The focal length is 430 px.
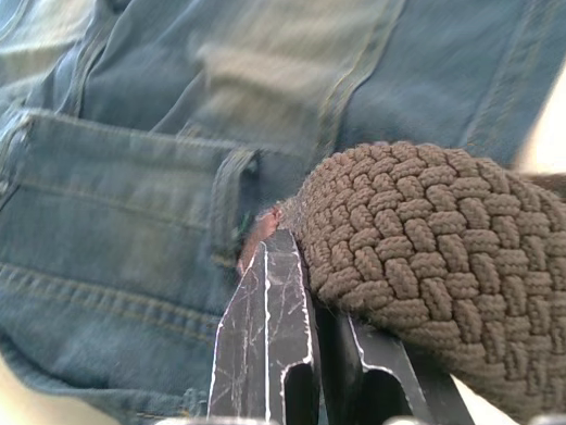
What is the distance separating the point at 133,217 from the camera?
0.696 feet

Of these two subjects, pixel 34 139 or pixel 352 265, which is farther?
pixel 34 139

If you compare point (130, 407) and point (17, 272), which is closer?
point (130, 407)

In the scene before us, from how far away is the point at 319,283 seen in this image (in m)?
0.071

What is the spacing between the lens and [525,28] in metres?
0.173

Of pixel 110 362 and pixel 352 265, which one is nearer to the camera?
pixel 352 265

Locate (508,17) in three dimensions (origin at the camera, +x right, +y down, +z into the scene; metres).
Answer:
(0.095, -0.082, 0.178)

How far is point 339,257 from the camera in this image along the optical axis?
0.070 m

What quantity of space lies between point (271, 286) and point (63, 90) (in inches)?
10.72

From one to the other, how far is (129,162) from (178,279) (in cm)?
7.0

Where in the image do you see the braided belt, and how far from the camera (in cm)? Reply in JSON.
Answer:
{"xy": [439, 251], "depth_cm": 6.6}

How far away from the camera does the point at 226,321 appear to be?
71 millimetres

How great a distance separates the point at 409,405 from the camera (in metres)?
0.055

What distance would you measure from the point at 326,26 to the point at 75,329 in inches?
7.61

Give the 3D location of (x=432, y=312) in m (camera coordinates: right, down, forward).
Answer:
(0.022, 0.014, 0.063)

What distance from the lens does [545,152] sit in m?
0.155

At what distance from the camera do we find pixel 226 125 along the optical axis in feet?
0.716

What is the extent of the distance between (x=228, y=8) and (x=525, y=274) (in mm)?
242
